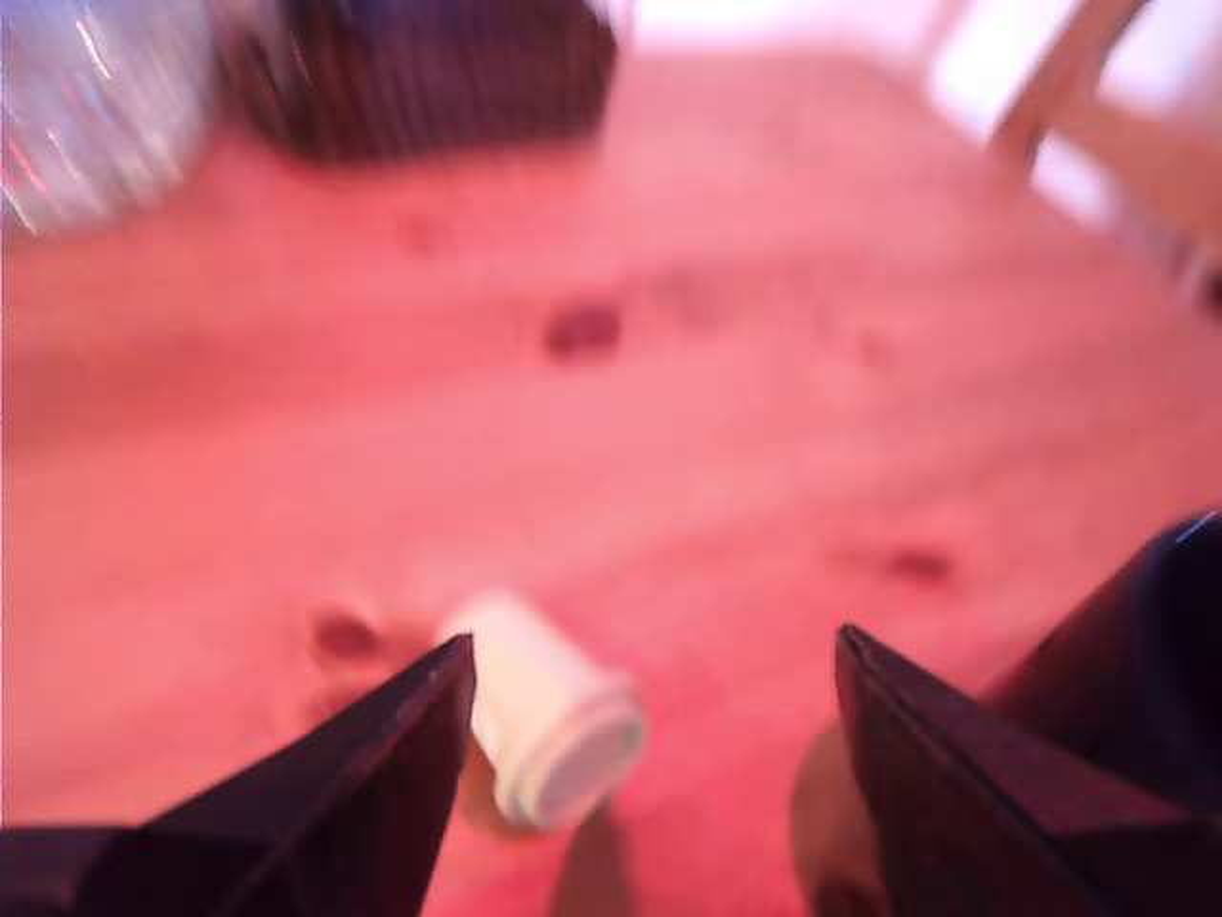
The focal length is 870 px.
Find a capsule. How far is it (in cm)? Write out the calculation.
Location: (545, 715)
Edge pixels: (512, 592), (591, 815)
Span in pixels = sqrt((591 - 512)^2 + (815 - 592)^2) = 237 px
Real span ≈ 4.7 cm
Distance = focal length * real span / span in pixels = 870 * 4.7 / 237 = 17.3 cm
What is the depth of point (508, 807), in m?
0.163
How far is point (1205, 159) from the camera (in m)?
0.482
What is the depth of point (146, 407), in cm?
22.4
